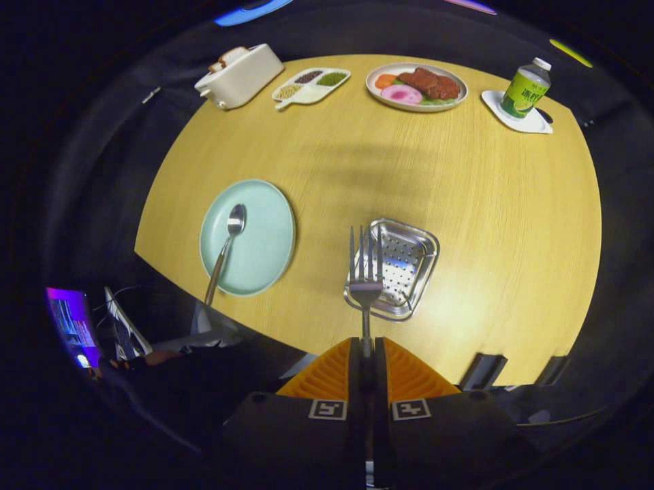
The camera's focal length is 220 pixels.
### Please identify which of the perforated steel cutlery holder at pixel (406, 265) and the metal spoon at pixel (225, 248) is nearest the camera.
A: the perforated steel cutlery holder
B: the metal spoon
A

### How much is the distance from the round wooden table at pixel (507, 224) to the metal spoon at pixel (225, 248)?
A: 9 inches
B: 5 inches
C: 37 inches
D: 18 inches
D

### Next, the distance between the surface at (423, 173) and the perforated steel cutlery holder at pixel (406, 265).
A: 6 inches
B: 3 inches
A

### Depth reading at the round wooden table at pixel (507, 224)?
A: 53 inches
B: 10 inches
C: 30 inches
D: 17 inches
B

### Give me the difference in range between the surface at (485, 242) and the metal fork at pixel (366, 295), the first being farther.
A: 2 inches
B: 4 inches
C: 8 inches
B

